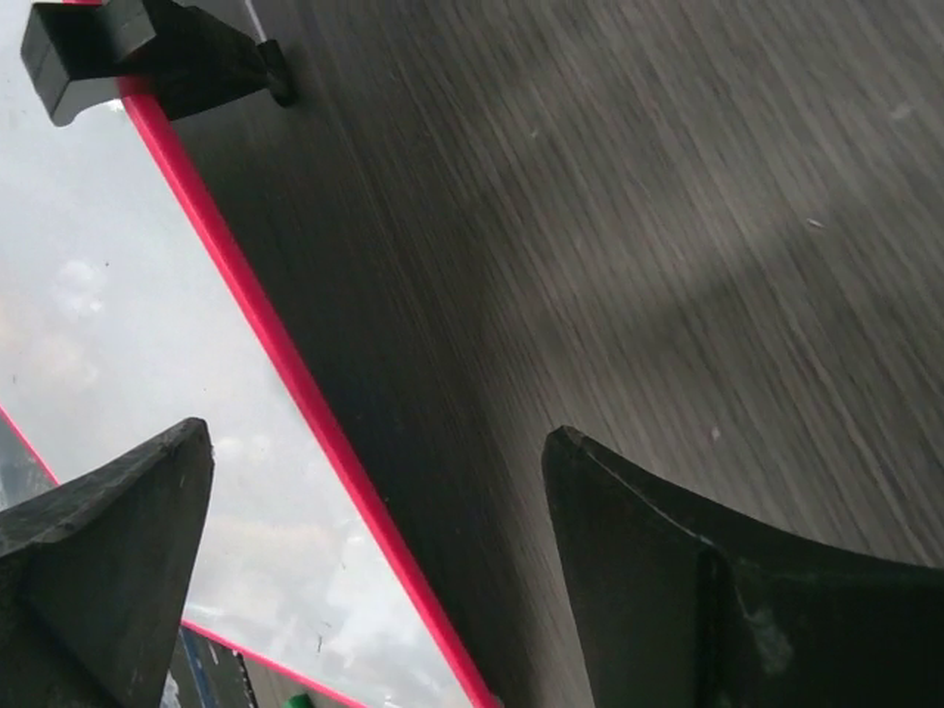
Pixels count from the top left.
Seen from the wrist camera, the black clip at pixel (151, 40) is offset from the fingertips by 0.039 metres to the left.
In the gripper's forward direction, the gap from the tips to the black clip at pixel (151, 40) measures 0.035 metres.
